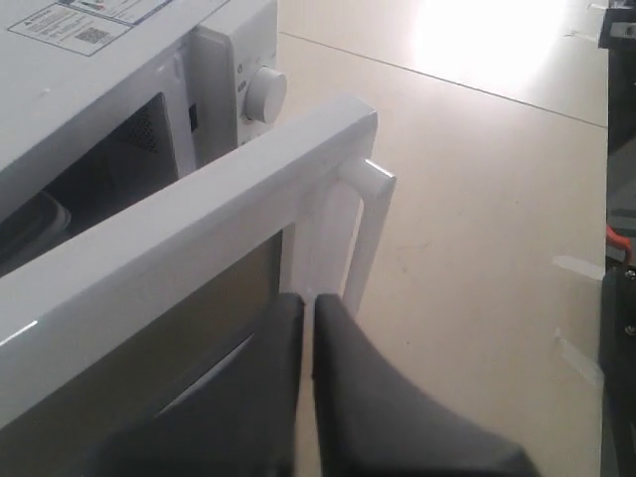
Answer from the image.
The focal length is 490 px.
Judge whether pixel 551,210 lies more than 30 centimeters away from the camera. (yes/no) Yes.
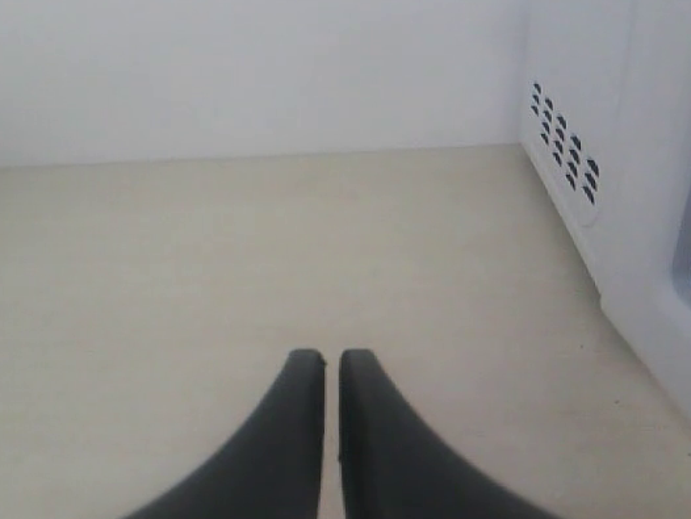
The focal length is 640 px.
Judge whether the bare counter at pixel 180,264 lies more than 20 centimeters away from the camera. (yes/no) Yes.
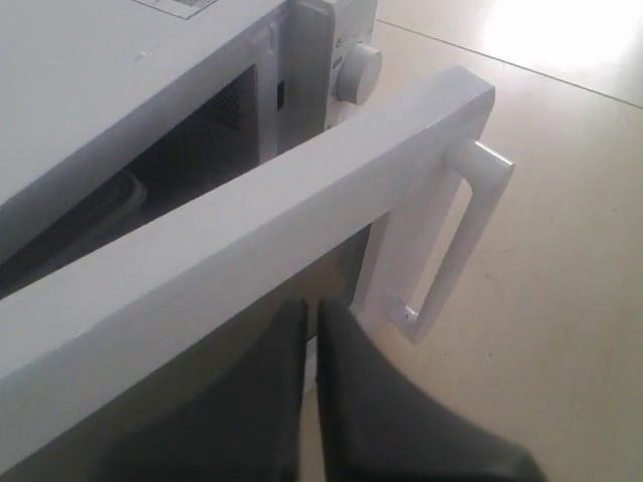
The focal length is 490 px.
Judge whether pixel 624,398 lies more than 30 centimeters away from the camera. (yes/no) Yes.
